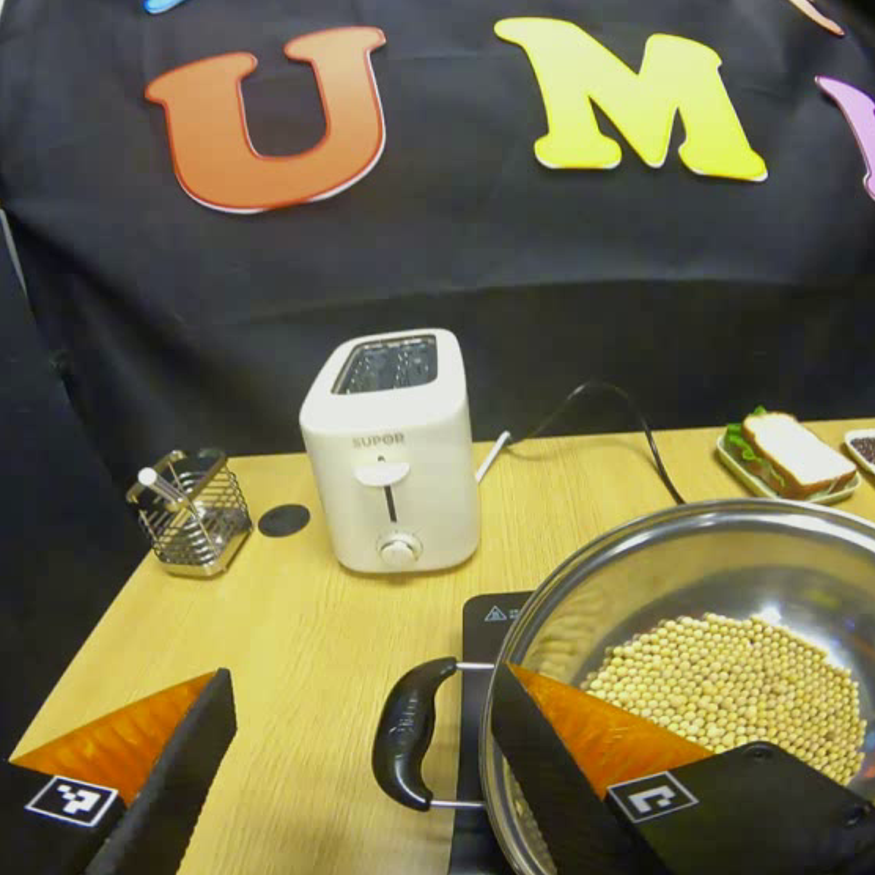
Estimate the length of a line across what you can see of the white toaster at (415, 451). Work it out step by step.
Real span ≈ 10.7 cm
Opposite edges: (310, 464), (473, 444)
Apparent span = √((473 − 310)² + (464 − 444)²) = 164 px
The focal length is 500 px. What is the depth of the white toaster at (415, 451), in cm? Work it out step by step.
Depth = focal length × real span ÷ apparent span = 500 × 10.7 ÷ 164 = 32.6 cm
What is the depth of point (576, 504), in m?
0.434
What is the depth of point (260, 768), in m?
0.240
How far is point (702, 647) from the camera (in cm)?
21.3
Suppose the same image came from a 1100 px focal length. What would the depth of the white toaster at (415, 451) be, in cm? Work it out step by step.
Depth = focal length × real span ÷ apparent span = 1100 × 10.7 ÷ 164 = 71.8 cm
